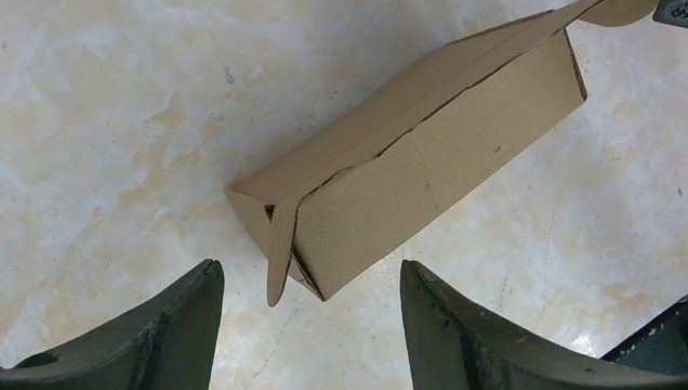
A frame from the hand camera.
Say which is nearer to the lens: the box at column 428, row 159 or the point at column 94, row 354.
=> The point at column 94, row 354.
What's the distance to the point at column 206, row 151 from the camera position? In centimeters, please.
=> 27.3 centimeters.
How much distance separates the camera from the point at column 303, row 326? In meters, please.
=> 0.295 meters.
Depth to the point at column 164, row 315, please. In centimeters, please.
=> 9.3 centimeters.
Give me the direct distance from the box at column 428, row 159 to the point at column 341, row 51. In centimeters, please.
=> 12.2 centimeters.
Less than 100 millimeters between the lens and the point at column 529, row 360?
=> Yes.
